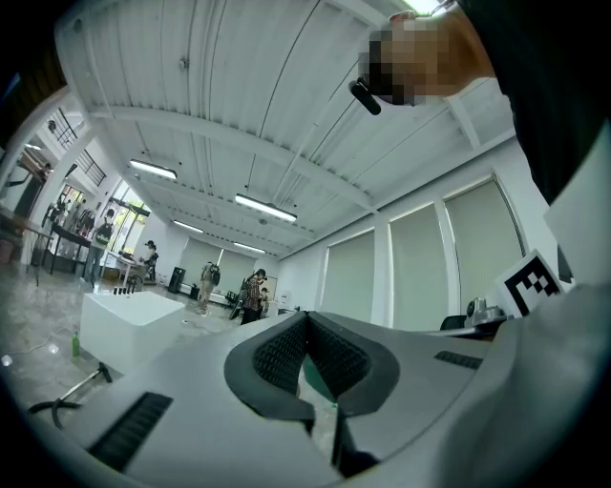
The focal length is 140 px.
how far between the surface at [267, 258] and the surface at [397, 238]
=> about 15.4 feet
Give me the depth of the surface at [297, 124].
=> about 4.5 feet
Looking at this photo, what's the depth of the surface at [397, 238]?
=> about 6.8 feet
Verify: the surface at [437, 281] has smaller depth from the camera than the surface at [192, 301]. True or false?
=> true
